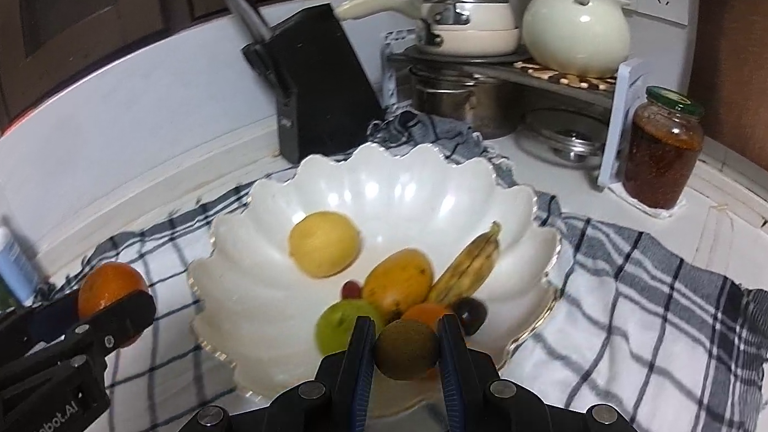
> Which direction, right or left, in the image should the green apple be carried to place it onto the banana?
right
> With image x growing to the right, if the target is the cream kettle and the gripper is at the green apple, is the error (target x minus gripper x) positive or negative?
positive
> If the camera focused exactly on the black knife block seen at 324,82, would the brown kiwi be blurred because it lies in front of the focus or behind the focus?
in front of the focus
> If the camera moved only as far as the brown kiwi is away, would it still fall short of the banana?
yes
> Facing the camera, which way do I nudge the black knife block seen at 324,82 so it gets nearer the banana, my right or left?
left
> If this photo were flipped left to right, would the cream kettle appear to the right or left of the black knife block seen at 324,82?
left
